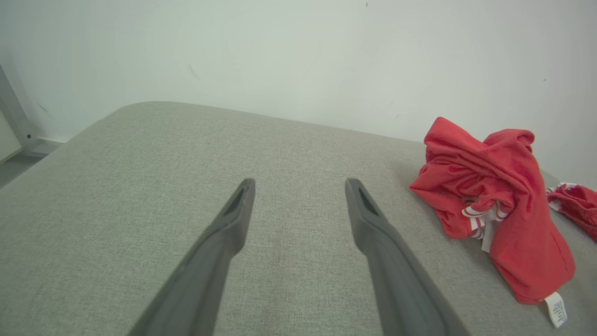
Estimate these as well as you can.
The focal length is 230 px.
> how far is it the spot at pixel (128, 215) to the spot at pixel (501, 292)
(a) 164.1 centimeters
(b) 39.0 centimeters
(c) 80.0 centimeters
b
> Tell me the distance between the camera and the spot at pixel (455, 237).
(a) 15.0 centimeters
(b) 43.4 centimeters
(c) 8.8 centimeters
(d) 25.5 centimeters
d
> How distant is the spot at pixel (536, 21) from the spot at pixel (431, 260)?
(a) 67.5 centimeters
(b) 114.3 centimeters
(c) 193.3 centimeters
a
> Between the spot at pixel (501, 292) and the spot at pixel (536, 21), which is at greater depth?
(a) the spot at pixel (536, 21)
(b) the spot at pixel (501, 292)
a
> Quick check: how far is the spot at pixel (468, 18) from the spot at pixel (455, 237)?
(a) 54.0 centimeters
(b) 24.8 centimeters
a
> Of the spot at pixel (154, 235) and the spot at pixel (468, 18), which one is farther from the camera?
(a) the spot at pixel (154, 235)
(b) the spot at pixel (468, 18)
b
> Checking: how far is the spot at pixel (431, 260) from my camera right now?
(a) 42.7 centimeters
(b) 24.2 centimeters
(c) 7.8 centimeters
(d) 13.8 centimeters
b
